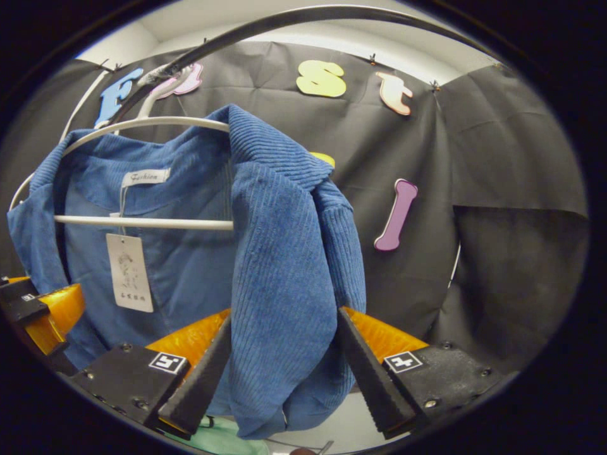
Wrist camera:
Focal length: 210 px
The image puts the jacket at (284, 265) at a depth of 0.110 m.
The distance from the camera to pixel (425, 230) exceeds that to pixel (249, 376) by 0.602 m.
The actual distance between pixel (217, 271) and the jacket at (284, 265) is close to 0.073 m.
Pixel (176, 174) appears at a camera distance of 0.136 m.
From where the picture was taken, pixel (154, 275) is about 0.143 m away.
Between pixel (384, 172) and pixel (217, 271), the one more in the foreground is pixel (217, 271).
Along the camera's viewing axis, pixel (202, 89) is 0.472 m out.
